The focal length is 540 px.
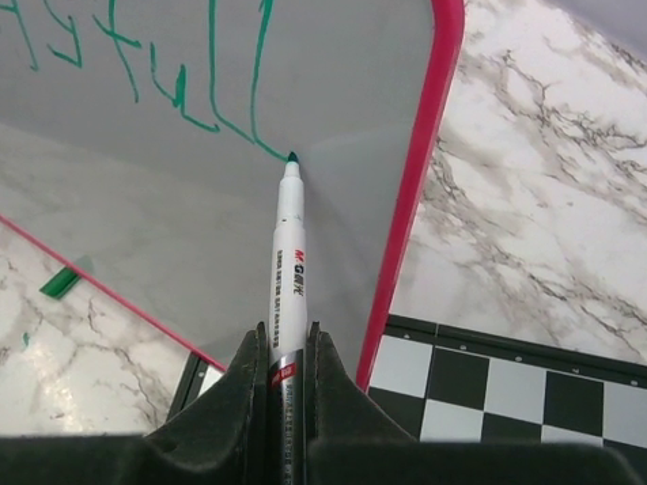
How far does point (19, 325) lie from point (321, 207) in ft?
1.060

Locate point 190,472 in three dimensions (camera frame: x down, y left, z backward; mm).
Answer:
(18, 10, -41)

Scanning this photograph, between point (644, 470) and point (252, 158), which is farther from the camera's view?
point (644, 470)

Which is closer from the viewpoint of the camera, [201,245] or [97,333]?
[201,245]

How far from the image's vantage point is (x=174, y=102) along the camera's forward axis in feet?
0.658

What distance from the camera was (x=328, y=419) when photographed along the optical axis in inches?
3.28

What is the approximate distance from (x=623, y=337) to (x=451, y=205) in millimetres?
155

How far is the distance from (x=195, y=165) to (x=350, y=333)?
0.096 meters

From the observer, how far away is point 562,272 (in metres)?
0.394

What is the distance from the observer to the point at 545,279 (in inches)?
15.41

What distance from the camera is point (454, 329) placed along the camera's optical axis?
35.4 centimetres

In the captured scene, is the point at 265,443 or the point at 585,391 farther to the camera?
the point at 585,391

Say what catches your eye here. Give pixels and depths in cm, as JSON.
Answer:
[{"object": "whiteboard", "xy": [325, 71], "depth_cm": 15.2}, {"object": "white marker", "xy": [286, 273], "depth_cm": 14.3}]

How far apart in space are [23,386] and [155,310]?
0.123 meters

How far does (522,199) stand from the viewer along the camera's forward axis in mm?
427

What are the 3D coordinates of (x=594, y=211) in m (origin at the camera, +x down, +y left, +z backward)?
(-0.024, -0.211, -0.418)

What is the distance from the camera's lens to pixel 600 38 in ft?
1.669

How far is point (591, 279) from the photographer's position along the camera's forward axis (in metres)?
0.389
